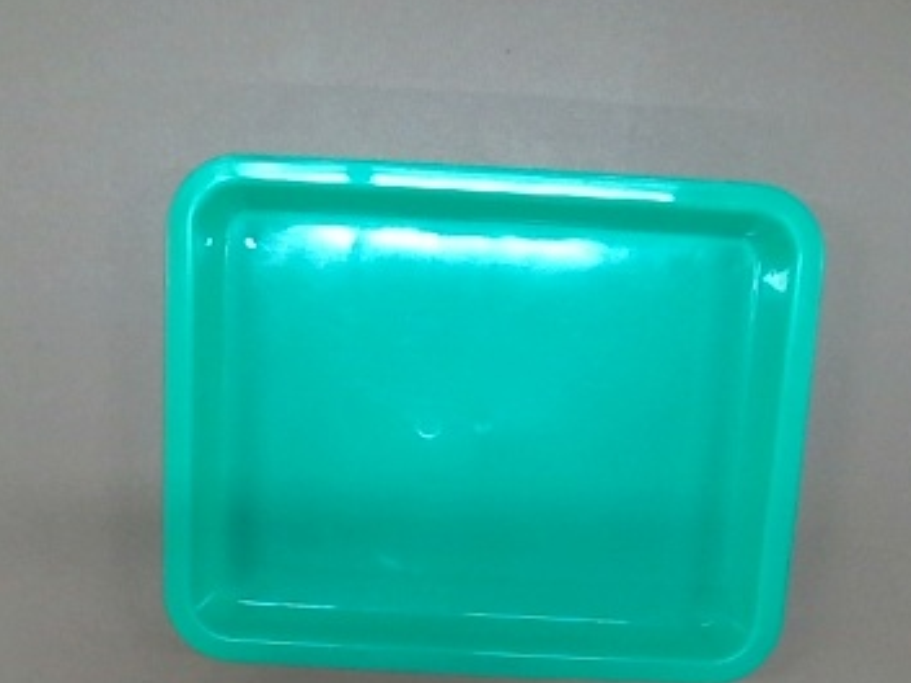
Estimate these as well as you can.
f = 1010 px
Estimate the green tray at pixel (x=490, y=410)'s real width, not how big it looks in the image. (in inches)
13.0 inches
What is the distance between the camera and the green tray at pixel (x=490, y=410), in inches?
21.6 inches
